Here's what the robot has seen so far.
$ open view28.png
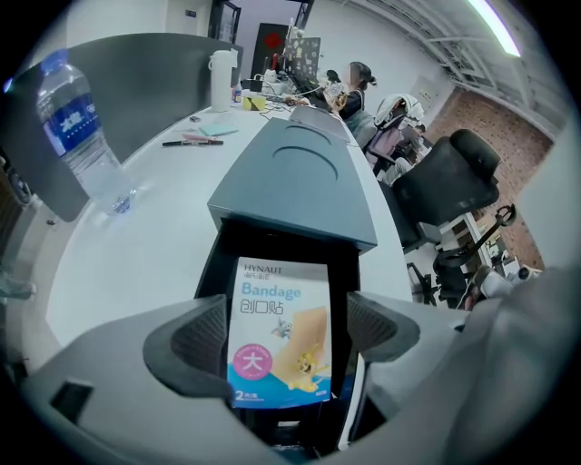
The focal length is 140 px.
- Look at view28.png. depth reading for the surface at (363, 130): 34.8 in
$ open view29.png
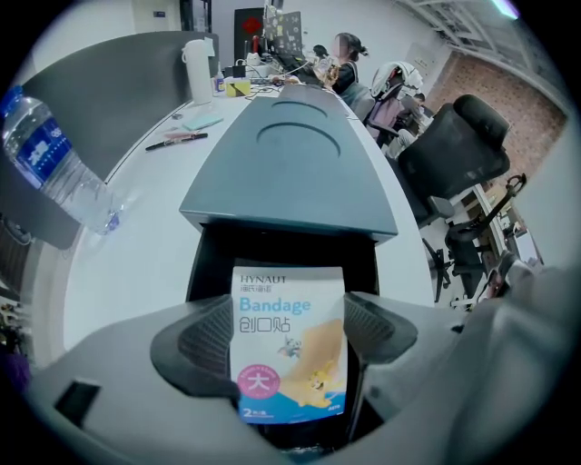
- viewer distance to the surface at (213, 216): 2.9 in
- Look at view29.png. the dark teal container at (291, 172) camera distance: 3.6 in
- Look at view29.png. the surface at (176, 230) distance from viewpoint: 5.2 in
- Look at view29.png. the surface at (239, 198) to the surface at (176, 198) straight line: 5.6 in
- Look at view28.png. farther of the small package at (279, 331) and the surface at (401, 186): the surface at (401, 186)
